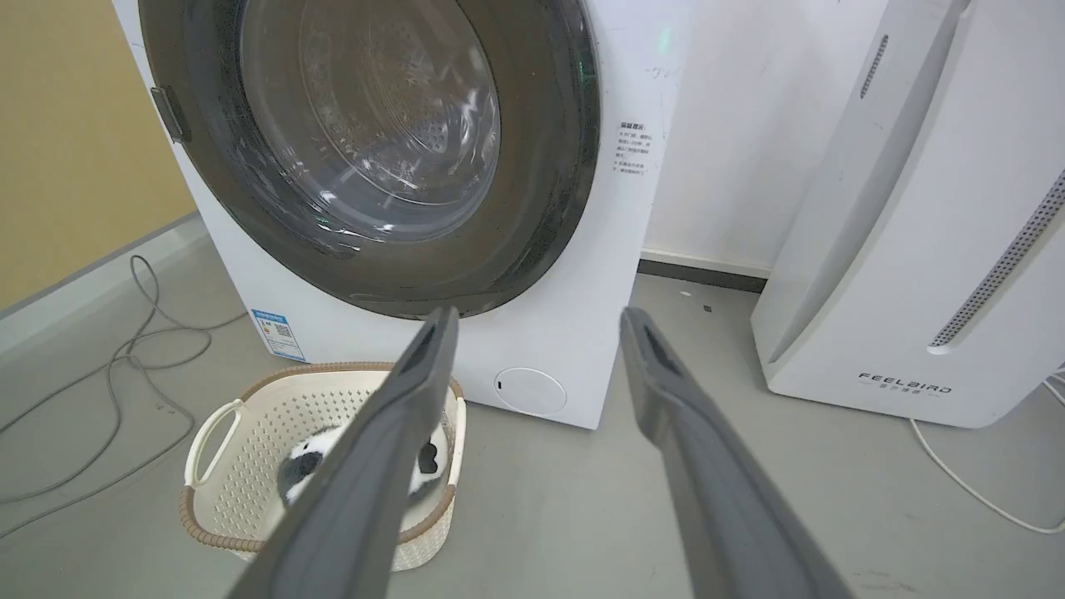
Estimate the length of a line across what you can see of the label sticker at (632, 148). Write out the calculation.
True span: about 4.6 cm
Edges: (629, 174), (637, 122)
Span in the image = sqrt((637 - 629)^2 + (174 - 122)^2) = 53 px
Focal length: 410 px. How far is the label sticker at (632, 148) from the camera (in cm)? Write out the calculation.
Depth = focal length * true span / span in the image = 410 * 4.6 / 53 = 35.6 cm
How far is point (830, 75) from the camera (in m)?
0.70
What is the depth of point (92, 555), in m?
0.50
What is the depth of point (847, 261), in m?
0.59
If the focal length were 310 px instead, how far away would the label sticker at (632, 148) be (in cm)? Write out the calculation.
Depth = focal length * true span / span in the image = 310 * 4.6 / 53 = 26.9 cm
